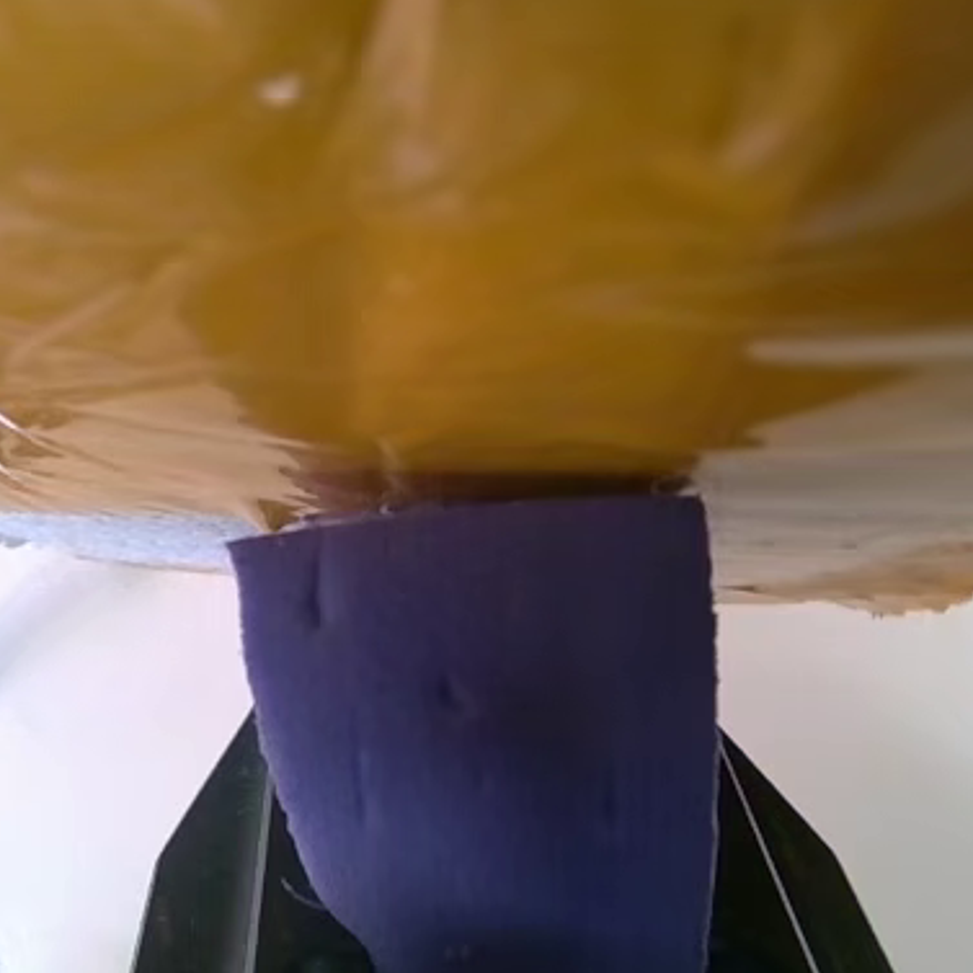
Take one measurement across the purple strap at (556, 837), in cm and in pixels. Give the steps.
True size ~ 2.4 cm
Edges: (302, 859), (714, 824)
Apparent size = sqrt((714 - 302)**2 + (859 - 824)**2) = 413 px
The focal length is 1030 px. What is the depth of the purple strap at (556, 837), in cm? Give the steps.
Depth = focal length * true size / apparent size = 1030 * 2.4 / 413 = 6.0 cm
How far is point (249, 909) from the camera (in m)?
0.06
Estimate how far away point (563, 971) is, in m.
0.06
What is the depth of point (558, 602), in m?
0.06
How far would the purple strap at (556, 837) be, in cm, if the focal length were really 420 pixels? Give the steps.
Depth = focal length * true size / apparent size = 420 * 2.4 / 413 = 2.4 cm
